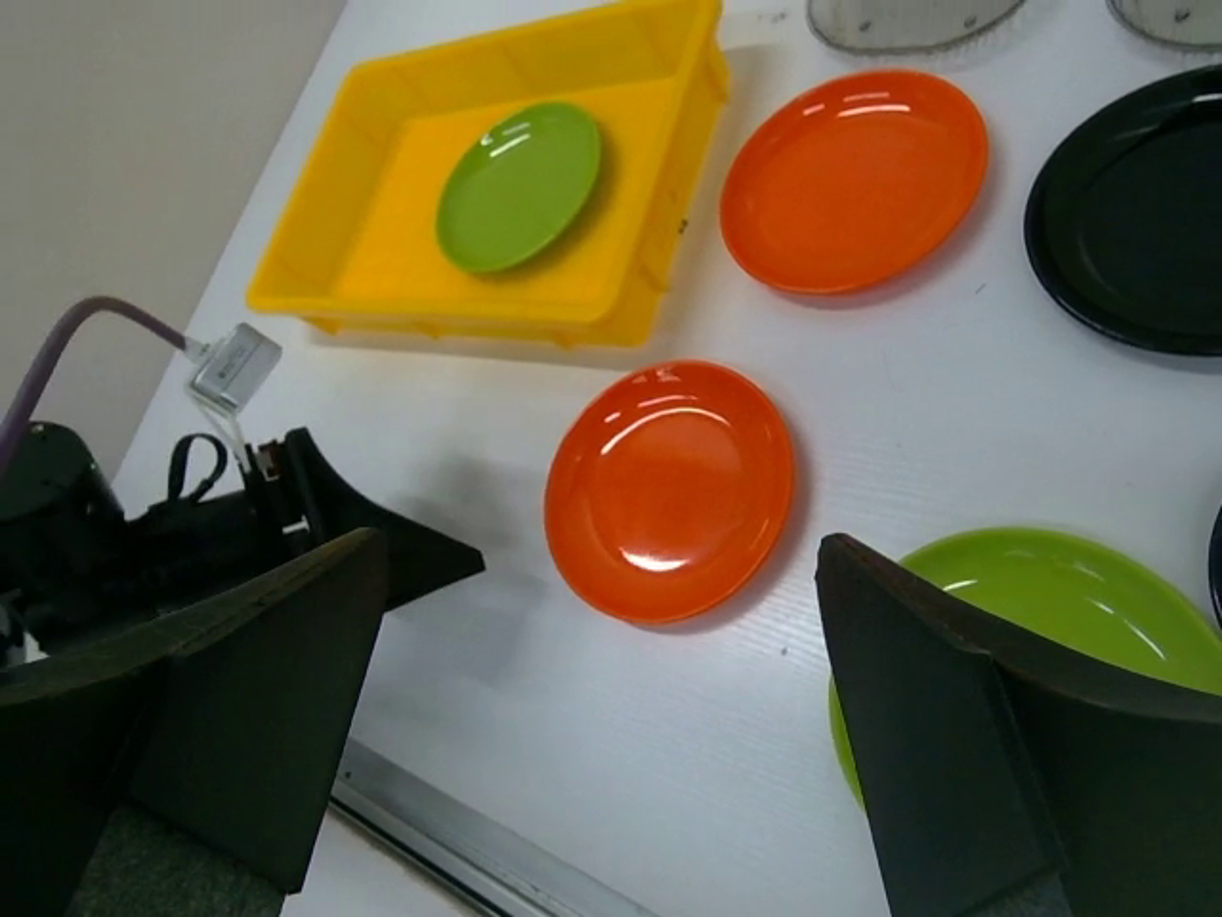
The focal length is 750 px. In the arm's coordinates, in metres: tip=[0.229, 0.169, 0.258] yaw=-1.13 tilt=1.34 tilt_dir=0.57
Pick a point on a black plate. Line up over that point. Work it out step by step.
Black plate: at (1127, 199)
Spot straight below the gripper: (880, 689)
Offset right in the image ~ 0.149 m
Offset up in the image ~ 0.215 m
Image right, in the arm's axes = (cos(yaw), sin(yaw)) = (cos(-1.13), sin(-1.13)) = (0.427, -0.904)
Image up, in the arm's axes = (-sin(yaw), cos(yaw)) = (0.904, 0.427)
Move = offset right * image right + offset up * image up = 0.149 * (0.427, -0.904) + 0.215 * (0.904, 0.427) = (0.258, -0.043) m
Goal = tip + move = (0.229, 0.169) + (0.258, -0.043) = (0.487, 0.126) m
Length of the move = sqrt(0.258**2 + (-0.043)**2) = 0.262 m
Already lined up (within 0.02 m)? 0.262 >= 0.02, so no
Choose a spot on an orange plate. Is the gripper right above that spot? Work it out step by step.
Orange plate: at (669, 497)
Spot straight below the gripper: (880, 689)
Offset right in the image ~ -0.100 m
Offset up in the image ~ 0.109 m
Image right, in the arm's axes = (cos(yaw), sin(yaw)) = (cos(-1.13), sin(-1.13)) = (0.427, -0.904)
Image up, in the arm's axes = (-sin(yaw), cos(yaw)) = (0.904, 0.427)
Move = offset right * image right + offset up * image up = -0.100 * (0.427, -0.904) + 0.109 * (0.904, 0.427) = (0.056, 0.137) m
Goal = tip + move = (0.229, 0.169) + (0.056, 0.137) = (0.285, 0.306) m
Length of the move = sqrt(0.056**2 + 0.137**2) = 0.148 m
Lined up (within 0.02 m)? 0.148 >= 0.02, so no
